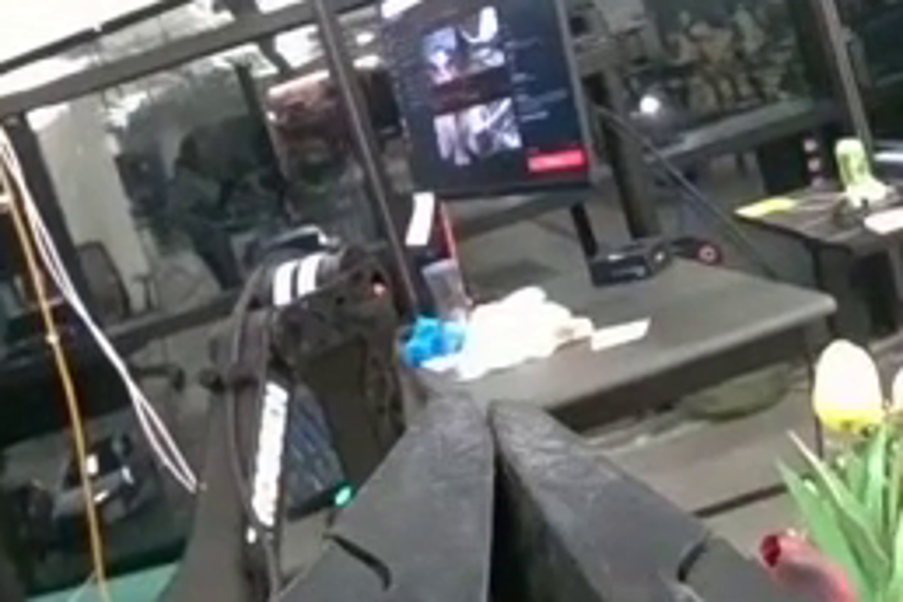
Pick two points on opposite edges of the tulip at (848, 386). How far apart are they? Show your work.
Actual size ~ 4.6 cm
Edges: (848, 341), (848, 428)
Apparent size = 428 - 341 = 87 px
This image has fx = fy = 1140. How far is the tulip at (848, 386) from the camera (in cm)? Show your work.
Distance = focal length * actual size / apparent size = 1140 * 4.6 / 87 = 60.3 cm
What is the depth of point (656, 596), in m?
0.067
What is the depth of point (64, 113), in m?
3.634
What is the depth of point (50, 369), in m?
3.685
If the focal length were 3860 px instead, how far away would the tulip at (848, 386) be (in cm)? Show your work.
Distance = focal length * actual size / apparent size = 3860 * 4.6 / 87 = 204.1 cm
